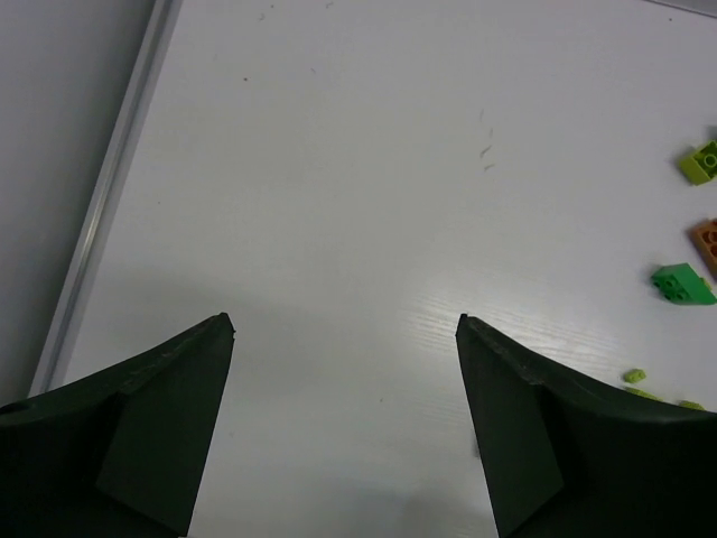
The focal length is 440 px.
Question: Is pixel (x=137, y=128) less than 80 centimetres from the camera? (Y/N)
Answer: Y

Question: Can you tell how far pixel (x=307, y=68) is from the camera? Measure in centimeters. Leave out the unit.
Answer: 45.9

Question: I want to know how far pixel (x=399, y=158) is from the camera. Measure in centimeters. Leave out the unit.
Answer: 45.2

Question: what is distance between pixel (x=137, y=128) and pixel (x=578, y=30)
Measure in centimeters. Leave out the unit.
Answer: 48.2

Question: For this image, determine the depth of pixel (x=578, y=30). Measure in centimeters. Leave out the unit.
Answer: 47.4

